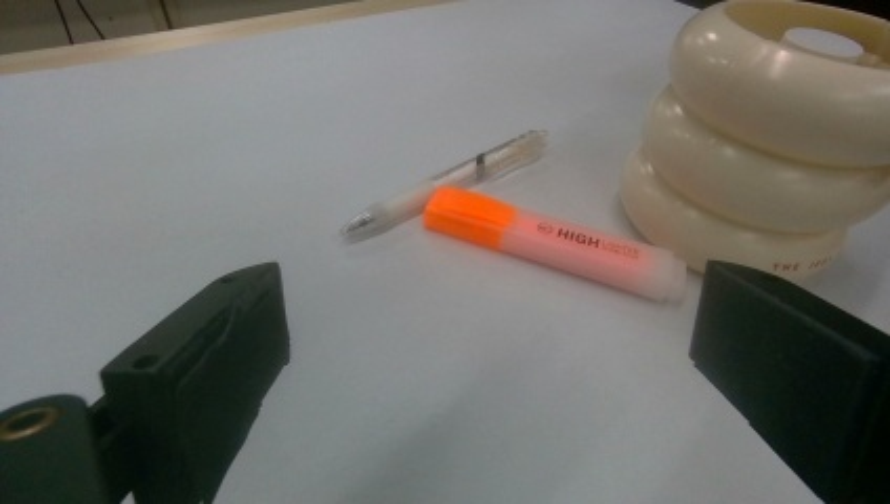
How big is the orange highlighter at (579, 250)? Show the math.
Actual size ≈ 12.2 cm
Edges: (426, 204), (686, 282)
Size in pixels = sqrt((686 - 426)^2 + (282 - 204)^2) = 271 px
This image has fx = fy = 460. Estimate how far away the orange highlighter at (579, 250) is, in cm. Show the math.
Distance = focal length * actual size / size in pixels = 460 * 12.2 / 271 = 20.7 cm
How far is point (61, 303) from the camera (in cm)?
18.0
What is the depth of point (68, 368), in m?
0.162
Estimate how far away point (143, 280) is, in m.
0.192
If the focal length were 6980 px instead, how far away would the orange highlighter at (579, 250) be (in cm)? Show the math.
Distance = focal length * actual size / size in pixels = 6980 * 12.2 / 271 = 314.2 cm
